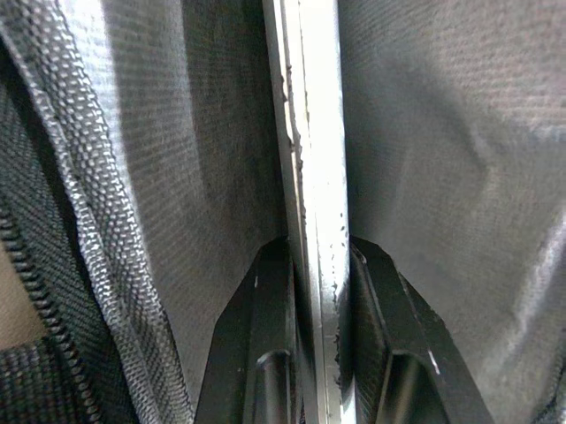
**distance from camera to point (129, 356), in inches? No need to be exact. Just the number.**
3

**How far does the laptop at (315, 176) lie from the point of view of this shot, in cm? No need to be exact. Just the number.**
7

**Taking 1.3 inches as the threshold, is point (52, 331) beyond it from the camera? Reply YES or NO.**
YES

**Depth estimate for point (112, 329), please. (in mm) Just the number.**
72

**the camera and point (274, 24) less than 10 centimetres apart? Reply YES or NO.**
YES

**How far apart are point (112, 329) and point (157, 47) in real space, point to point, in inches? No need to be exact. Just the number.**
2

